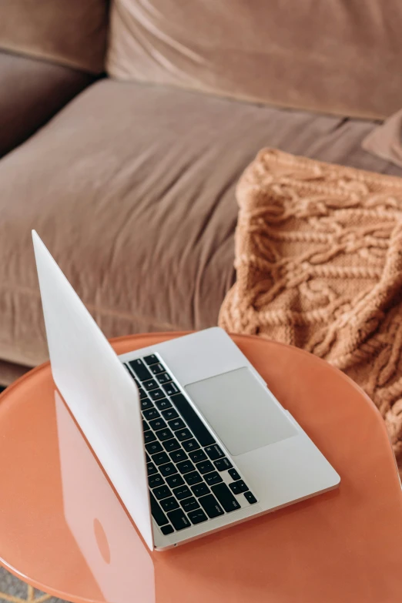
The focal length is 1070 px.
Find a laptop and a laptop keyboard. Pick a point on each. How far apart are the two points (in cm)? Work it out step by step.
Laptop: at (178, 423), depth ≈ 107.5 cm
Laptop keyboard: at (182, 454), depth ≈ 104.0 cm
Offset in the image plane ≈ 2.7 cm
Depth offset = 107.5 - 104.0 = 3.5 cm
Distance = sqrt(offset in the image plane^2 + depth offset^2) = sqrt(2.7^2 + 3.5^2) = 4.4 cm
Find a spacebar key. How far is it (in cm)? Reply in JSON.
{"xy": [192, 420], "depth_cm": 108.0}
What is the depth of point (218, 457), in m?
1.036
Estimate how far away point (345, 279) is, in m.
1.363
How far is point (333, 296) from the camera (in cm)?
134.0
